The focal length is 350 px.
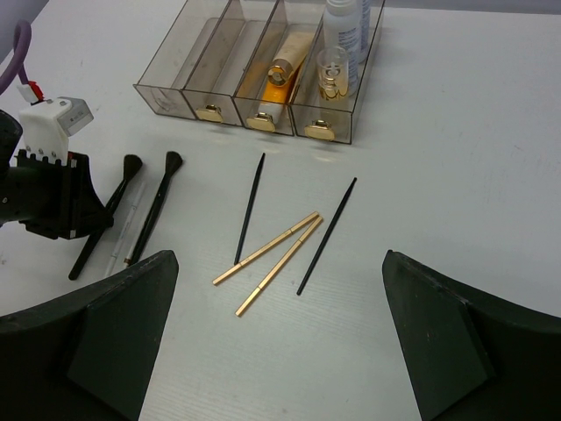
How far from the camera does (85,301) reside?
0.09m

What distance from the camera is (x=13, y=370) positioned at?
0.199 ft

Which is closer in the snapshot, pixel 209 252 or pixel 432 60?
pixel 209 252

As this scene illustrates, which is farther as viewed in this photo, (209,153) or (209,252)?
(209,153)

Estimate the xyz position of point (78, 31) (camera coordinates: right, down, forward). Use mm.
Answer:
(-398, -356, 683)

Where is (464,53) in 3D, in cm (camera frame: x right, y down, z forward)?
(27.1, -22.6, 49.5)

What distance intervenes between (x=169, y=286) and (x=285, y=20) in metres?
0.55

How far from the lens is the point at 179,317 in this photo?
406mm

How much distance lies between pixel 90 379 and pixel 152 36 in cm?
68.4

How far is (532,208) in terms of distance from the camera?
385 mm

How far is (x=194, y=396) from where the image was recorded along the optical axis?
1.206 feet

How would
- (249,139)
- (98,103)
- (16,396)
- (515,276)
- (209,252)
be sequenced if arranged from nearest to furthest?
(16,396)
(515,276)
(209,252)
(249,139)
(98,103)

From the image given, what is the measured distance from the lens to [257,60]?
50.3 cm

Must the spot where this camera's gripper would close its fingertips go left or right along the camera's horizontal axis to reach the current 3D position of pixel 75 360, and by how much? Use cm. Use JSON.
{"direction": "left", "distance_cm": 4.6}

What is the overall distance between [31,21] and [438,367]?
97.6 cm

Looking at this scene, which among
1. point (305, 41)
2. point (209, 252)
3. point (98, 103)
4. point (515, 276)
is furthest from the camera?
point (98, 103)

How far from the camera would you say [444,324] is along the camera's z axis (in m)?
0.09

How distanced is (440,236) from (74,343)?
390 mm

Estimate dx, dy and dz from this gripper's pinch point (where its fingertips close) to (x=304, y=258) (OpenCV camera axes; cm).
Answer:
(3.2, 3.7, 26.0)

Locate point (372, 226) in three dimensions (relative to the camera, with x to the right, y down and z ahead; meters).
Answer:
(0.113, 0.021, 0.410)

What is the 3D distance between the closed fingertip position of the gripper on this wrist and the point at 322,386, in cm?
26.1

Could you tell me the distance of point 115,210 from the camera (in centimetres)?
48.4

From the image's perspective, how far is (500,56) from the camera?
0.48 meters

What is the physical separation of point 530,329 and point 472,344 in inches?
0.71

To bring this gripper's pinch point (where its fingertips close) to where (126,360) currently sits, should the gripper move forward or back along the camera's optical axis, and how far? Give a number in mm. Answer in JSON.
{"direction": "back", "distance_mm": 46}

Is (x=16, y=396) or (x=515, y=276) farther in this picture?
(x=515, y=276)
